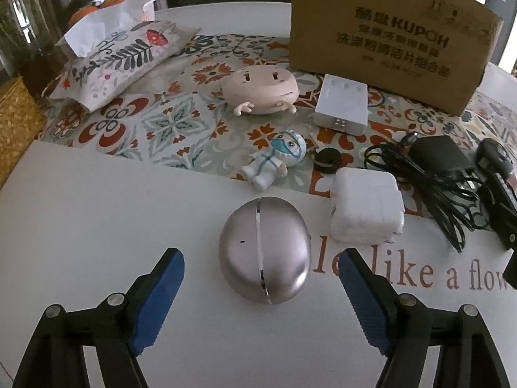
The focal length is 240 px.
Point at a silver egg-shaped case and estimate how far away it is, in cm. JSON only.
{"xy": [265, 255], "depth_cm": 12.1}
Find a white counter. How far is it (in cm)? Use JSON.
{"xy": [105, 202], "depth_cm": 17.6}
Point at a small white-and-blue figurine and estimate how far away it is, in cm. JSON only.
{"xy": [277, 160], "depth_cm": 16.9}
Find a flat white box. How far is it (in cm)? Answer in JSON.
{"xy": [342, 101], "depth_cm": 20.9}
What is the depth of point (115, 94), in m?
0.248
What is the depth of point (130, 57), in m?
0.250
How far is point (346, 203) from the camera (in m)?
0.135
